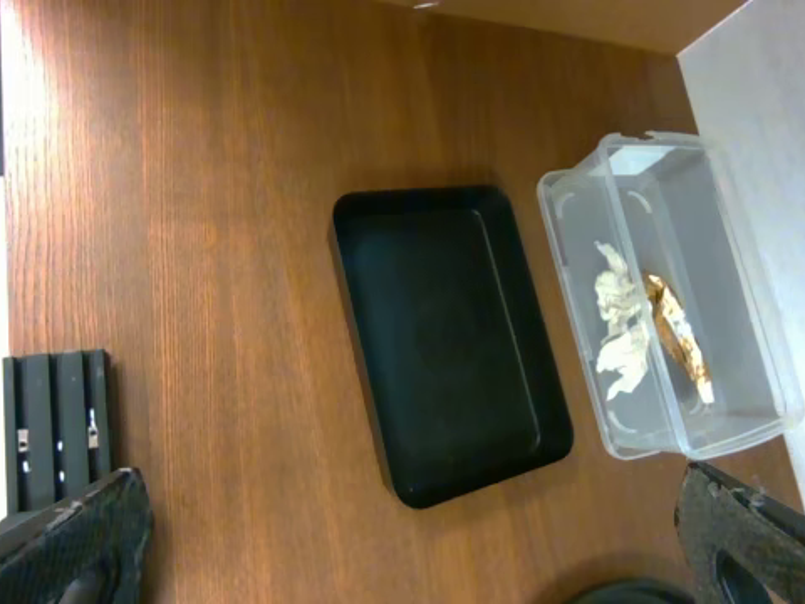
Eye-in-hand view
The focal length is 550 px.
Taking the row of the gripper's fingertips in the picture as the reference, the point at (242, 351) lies above it.
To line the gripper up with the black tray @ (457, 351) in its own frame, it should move 3.5 centimetres right and 19.6 centimetres down.
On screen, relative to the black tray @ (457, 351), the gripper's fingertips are lower.
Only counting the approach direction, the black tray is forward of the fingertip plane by 37.3 centimetres.
